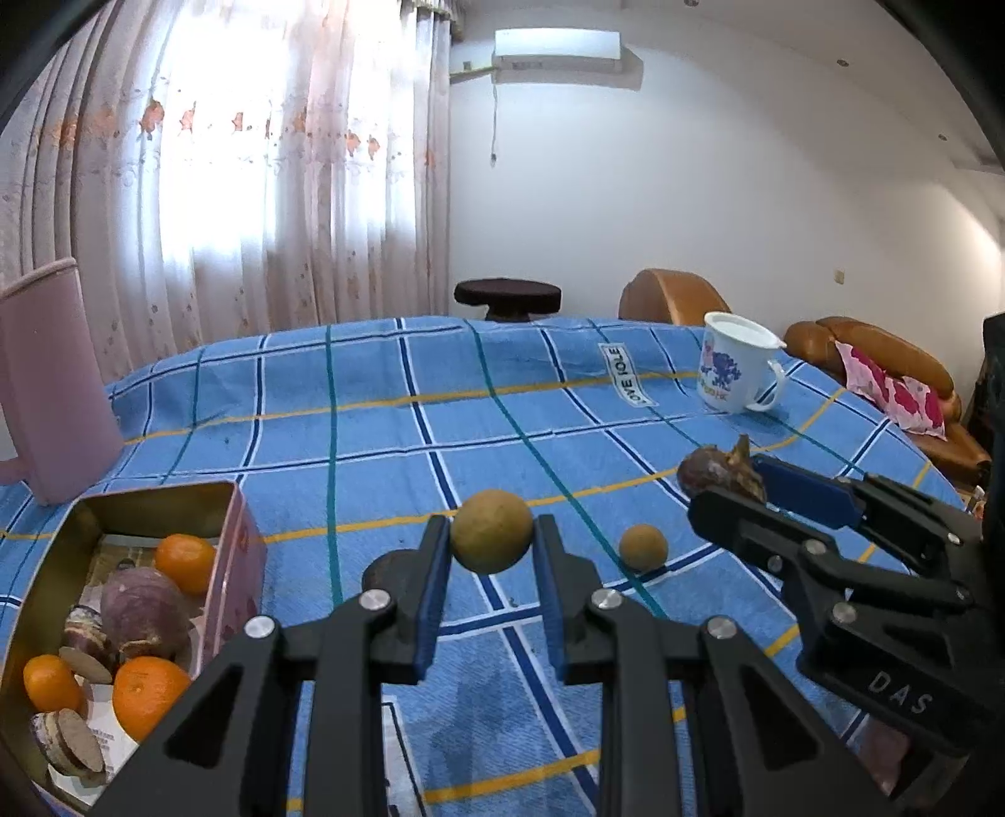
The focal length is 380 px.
Q: If this picture were projected onto a screen, which side would the dark brown fruit at column 706, row 466 be on for the audience in front: left or right?
A: right
Q: If a vertical line is drawn on the image halfway between the dark brown fruit at column 706, row 466 and the small yellow-green fruit at column 494, row 526, is the small yellow-green fruit at column 494, row 526 to its right or left?
A: left
